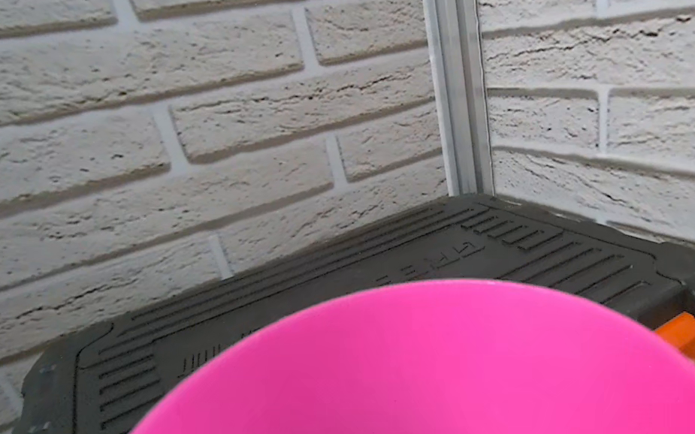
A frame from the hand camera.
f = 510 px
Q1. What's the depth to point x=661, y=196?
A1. In camera coordinates, point x=661, y=196 has a depth of 32.9 centimeters.

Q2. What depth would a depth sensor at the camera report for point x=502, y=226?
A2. From the viewpoint of this photo, point x=502, y=226 is 38.6 centimeters away.

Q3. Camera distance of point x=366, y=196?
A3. The camera is separated from point x=366, y=196 by 49.1 centimeters.

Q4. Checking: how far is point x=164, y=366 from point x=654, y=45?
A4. Point x=654, y=45 lies at a distance from point x=164, y=366 of about 35.6 centimeters.

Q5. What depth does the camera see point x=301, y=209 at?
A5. Point x=301, y=209 lies at roughly 46.9 centimeters from the camera.

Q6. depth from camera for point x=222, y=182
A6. From the lens, point x=222, y=182 is about 44.3 centimeters away.

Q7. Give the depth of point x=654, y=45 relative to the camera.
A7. The z-distance from the camera to point x=654, y=45 is 31.6 centimeters.

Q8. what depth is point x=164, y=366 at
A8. The image puts point x=164, y=366 at a depth of 30.8 centimeters.

